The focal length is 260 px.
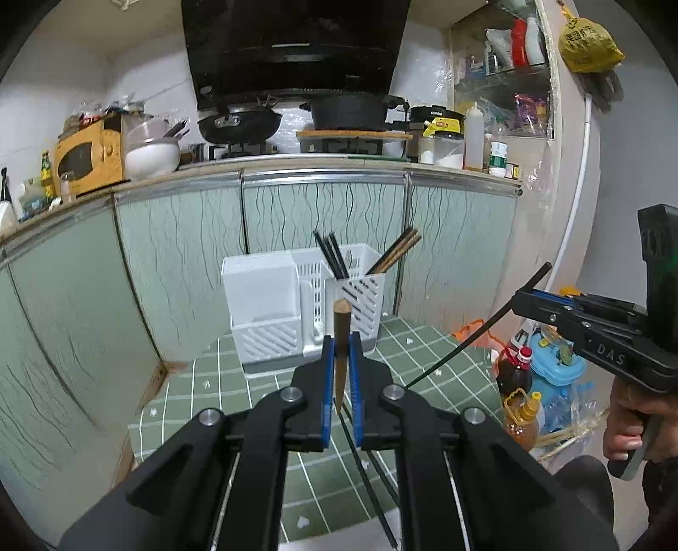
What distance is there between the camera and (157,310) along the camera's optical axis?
2.442 feet

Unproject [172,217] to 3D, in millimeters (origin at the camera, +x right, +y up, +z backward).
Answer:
(-475, 181, -622)

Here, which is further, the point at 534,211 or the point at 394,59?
the point at 394,59

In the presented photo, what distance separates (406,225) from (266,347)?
1.705 ft

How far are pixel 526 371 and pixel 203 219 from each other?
1.041 m

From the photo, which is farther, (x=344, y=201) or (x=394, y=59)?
(x=394, y=59)

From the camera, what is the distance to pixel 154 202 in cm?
59.2

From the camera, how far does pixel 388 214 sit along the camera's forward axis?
2.315 feet

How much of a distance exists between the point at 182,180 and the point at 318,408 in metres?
0.733

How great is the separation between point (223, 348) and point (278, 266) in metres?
0.229

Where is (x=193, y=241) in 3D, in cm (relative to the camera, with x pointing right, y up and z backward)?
(-42.1, 11.4, -66.4)

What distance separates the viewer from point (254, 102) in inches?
29.03

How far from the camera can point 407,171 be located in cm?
65.5

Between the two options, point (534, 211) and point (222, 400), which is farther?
point (534, 211)

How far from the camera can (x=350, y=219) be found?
27.66 inches

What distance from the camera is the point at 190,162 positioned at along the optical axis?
79.8cm

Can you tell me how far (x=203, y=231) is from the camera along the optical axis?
0.657 m

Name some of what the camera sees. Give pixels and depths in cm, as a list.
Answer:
- brown wooden chopstick [341, 339]: 10.8 cm
- green-tiled table [423, 360]: 44.6 cm
- white utensil holder [271, 305]: 36.7 cm
- cabinet doors [321, 211]: 68.3 cm
